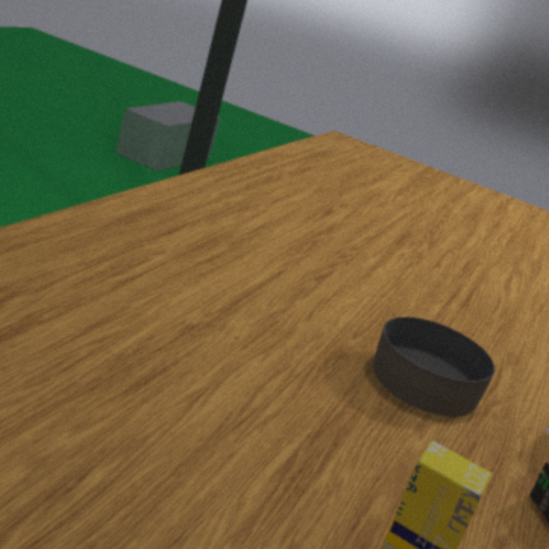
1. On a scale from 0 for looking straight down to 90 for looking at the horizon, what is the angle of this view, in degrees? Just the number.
66
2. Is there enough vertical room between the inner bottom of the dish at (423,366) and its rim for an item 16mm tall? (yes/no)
yes
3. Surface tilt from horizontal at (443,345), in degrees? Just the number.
86
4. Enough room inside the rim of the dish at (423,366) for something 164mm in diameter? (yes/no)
no
